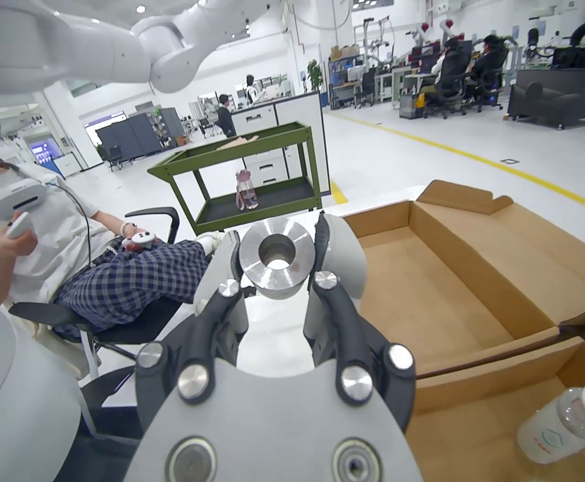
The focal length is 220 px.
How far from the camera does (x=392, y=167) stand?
2.285 metres

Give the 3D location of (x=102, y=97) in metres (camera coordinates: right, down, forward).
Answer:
(-4.584, -3.426, 5.296)

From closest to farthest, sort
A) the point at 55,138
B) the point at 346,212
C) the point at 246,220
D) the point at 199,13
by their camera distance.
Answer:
the point at 199,13 → the point at 346,212 → the point at 246,220 → the point at 55,138

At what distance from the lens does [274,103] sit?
66.57 inches

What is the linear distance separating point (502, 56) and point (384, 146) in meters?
2.678

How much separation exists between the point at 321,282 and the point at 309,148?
0.941 meters

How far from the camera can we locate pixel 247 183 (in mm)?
1169

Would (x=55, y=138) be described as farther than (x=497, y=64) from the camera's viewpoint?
Yes

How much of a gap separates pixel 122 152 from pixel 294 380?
6819mm

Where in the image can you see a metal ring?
(276, 255)

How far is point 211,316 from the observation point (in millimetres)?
78

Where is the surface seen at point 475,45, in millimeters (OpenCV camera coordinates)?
(3235, -3125, 3224)

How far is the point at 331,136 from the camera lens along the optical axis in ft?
13.234

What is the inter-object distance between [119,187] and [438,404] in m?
4.969

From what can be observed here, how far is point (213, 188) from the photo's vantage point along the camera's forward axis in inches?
116.74

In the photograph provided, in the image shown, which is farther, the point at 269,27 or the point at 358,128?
the point at 269,27

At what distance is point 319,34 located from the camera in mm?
5117

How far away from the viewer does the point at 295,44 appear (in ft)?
17.859
